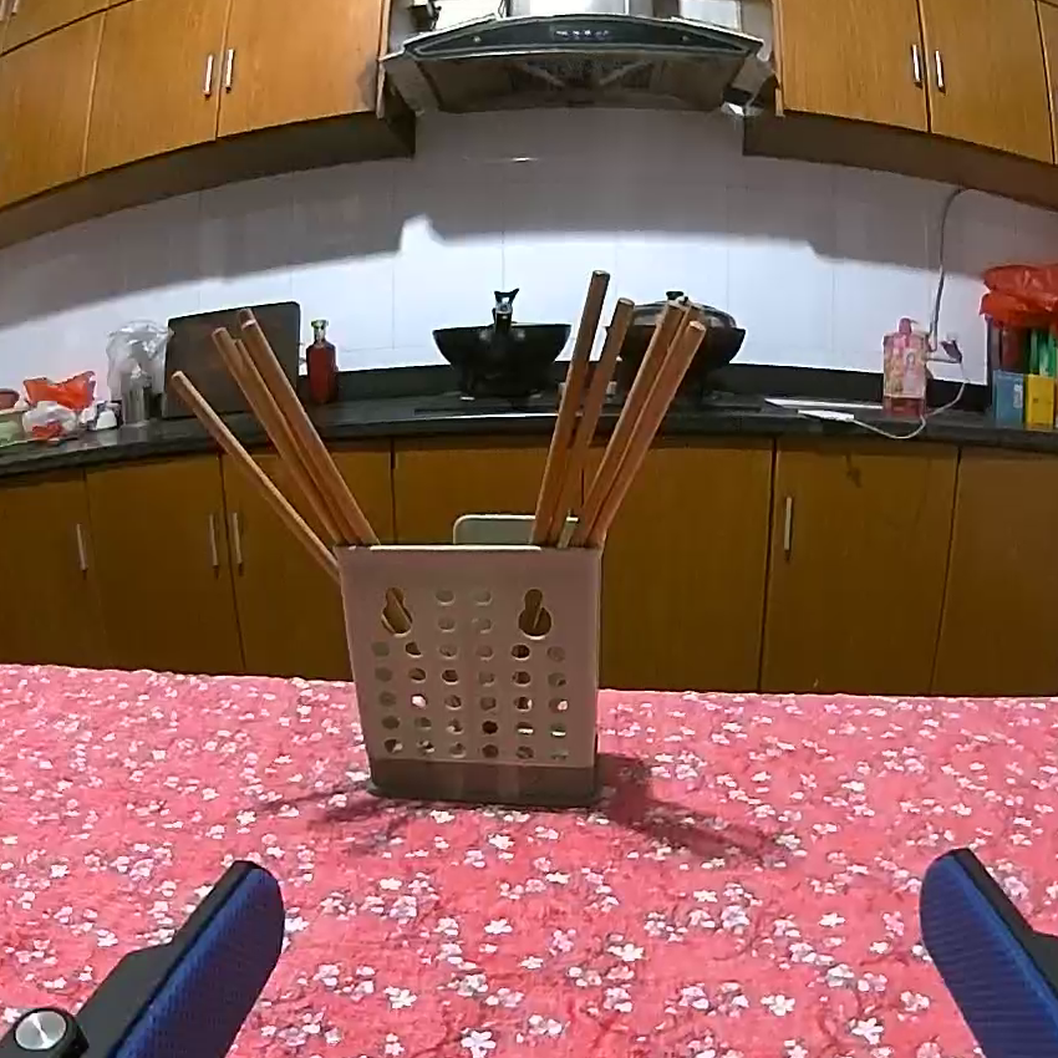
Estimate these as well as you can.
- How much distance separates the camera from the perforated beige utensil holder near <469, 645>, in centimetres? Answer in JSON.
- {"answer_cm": 37.6}
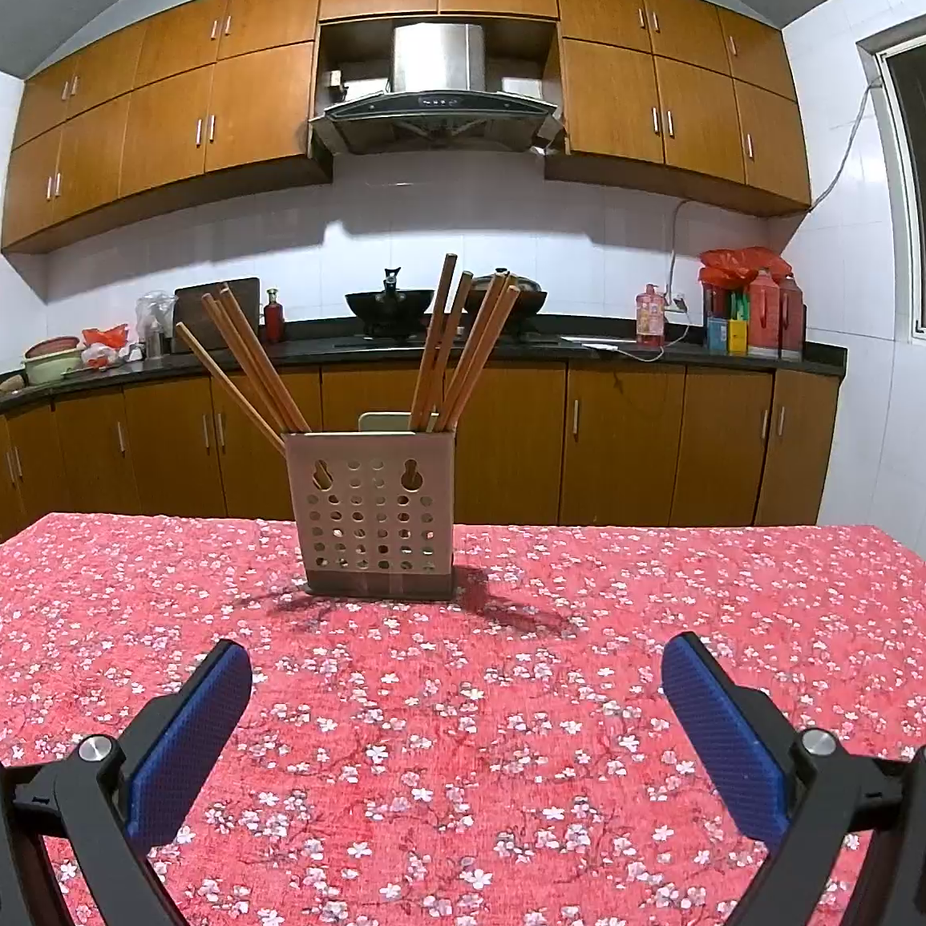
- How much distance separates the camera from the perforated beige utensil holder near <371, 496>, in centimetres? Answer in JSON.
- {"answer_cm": 37.5}
